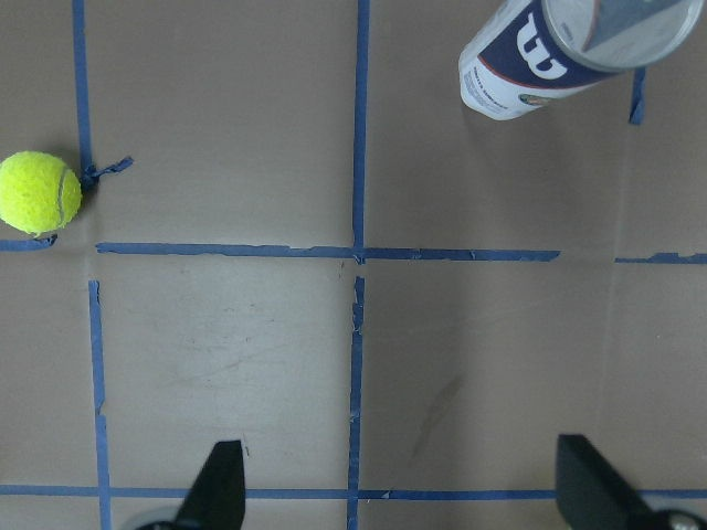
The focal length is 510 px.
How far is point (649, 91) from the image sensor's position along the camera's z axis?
451mm

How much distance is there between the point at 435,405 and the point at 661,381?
219 mm

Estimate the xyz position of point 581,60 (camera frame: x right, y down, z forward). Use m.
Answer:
(0.114, -0.105, 0.260)

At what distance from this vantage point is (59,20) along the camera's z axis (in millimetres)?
430

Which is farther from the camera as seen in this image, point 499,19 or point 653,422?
point 653,422

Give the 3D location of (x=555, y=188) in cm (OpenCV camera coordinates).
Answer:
(17.9, -7.1, 46.3)

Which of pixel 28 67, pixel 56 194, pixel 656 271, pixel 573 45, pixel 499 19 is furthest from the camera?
pixel 656 271

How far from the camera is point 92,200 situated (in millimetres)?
454

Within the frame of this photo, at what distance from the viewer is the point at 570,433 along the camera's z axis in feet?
1.684

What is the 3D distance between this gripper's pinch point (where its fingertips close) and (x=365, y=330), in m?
0.318

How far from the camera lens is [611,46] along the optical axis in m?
0.254

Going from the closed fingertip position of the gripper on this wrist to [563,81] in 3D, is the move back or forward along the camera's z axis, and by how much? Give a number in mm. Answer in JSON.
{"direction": "forward", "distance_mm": 129}

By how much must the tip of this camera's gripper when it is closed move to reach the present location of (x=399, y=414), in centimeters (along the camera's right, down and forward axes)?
(2.9, 8.4, 33.2)

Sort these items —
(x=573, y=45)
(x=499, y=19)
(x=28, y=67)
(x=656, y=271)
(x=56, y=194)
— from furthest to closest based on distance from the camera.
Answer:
(x=656, y=271), (x=28, y=67), (x=56, y=194), (x=499, y=19), (x=573, y=45)

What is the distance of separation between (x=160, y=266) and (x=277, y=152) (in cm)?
14.8

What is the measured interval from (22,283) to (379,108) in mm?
358

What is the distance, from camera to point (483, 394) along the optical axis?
49.2cm

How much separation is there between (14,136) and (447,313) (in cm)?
41.4

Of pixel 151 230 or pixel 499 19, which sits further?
pixel 151 230

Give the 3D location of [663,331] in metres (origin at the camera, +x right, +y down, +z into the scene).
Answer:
(0.292, 0.062, 0.486)

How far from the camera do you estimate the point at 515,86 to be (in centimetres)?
33.8

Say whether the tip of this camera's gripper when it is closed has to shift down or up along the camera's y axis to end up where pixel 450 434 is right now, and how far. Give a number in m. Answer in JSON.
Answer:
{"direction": "down", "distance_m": 0.105}

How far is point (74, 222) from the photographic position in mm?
456

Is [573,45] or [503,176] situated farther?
[503,176]

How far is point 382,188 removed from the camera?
1.505 feet

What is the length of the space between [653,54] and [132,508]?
560 mm

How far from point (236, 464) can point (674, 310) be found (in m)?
0.480
